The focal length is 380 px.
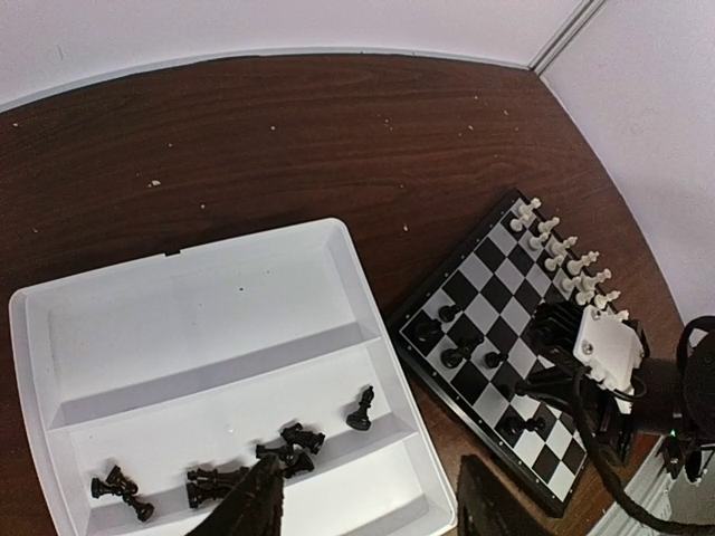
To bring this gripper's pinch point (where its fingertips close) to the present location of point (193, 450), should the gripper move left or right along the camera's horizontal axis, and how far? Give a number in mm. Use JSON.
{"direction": "left", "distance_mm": 129}

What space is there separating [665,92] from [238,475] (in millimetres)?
855

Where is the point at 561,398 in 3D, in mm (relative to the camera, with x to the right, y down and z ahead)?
(150, 92, 255)

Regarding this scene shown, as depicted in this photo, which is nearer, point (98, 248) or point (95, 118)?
point (98, 248)

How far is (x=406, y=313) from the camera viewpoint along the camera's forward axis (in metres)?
0.327

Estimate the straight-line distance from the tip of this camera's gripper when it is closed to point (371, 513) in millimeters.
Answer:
216

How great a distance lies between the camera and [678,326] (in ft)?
1.731

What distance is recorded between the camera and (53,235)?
25.4cm

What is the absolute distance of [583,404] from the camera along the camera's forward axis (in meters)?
0.224

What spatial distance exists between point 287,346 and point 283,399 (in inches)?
1.67

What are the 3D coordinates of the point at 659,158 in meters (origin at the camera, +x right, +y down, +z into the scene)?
(0.562, -0.233, 0.548)

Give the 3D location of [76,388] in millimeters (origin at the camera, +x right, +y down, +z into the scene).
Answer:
(-222, 83, 220)

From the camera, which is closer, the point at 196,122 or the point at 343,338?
the point at 343,338

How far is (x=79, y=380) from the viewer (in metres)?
0.223

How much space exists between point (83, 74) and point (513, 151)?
0.598m

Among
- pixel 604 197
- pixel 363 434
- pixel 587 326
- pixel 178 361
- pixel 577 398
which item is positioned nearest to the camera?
pixel 587 326

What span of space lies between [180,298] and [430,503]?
26.6 cm

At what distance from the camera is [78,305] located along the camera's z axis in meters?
0.241

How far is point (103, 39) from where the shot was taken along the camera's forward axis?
0.302 m

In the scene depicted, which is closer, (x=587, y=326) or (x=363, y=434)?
(x=587, y=326)

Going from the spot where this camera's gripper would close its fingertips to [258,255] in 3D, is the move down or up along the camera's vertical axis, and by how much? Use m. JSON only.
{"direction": "up", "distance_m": 0.073}

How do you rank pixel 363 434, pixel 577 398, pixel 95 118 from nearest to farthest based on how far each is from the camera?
pixel 577 398, pixel 363 434, pixel 95 118

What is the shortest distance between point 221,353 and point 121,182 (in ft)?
0.629

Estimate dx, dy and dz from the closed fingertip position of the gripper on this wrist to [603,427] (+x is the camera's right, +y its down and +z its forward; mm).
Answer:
(157, 46, 111)

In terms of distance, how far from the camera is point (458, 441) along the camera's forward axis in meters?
0.313

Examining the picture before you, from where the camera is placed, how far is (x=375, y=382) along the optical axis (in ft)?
1.005

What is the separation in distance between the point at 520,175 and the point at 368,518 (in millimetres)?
462
